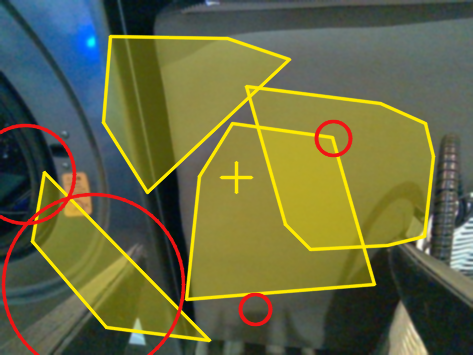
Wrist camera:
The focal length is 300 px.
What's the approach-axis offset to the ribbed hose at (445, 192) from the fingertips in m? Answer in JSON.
{"answer_m": 0.087}

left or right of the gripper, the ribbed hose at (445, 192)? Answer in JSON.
{"answer": "right"}

